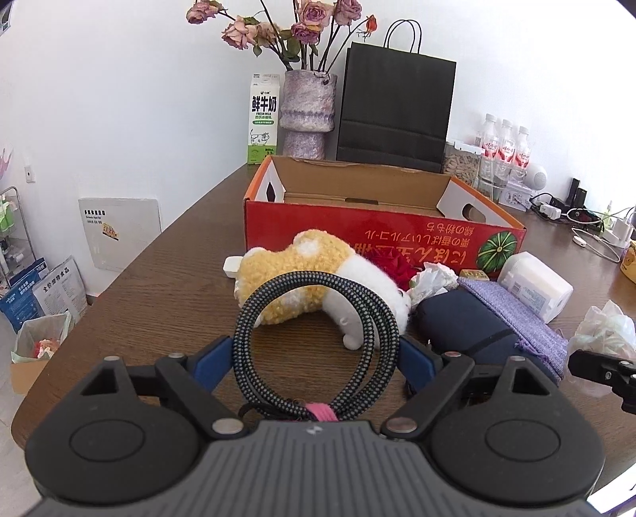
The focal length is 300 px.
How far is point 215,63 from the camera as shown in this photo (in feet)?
2.138

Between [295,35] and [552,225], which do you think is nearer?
[295,35]

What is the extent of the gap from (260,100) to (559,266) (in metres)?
0.723

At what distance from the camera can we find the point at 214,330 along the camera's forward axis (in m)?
0.226

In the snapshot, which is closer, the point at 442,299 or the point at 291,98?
the point at 442,299

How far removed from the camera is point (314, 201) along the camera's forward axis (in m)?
0.490

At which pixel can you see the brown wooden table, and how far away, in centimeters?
(167, 278), 27.6 centimeters

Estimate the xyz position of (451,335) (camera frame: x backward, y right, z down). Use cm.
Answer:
(-20.6, 10.4, 5.3)

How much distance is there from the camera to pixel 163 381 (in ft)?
0.260

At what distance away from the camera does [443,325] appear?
0.216m

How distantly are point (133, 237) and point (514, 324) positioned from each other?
1147mm

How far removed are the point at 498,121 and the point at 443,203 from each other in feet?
1.416

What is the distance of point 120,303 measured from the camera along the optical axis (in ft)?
0.777

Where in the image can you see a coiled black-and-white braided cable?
[314, 338]

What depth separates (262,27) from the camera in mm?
518

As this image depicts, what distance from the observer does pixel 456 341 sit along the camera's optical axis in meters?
0.200

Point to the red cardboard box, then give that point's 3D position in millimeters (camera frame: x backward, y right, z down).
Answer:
(382, 239), at (-292, 66, -27)

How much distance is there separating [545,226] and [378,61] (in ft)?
1.851

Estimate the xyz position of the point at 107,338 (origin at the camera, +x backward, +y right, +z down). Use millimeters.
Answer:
(-198, -174, 60)
